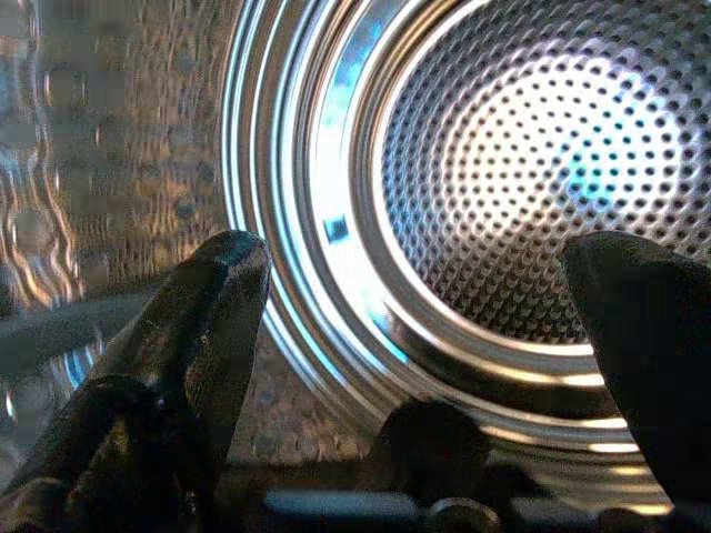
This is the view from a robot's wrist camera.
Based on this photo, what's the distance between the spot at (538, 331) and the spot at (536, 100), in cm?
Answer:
About 20.7 cm.
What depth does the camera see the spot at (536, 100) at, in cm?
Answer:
About 38.3 cm.
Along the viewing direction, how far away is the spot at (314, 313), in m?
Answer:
About 0.455 m.
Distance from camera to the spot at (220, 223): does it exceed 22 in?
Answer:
No.
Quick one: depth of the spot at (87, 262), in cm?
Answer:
About 35.2 cm.
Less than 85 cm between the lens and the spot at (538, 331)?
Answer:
Yes.
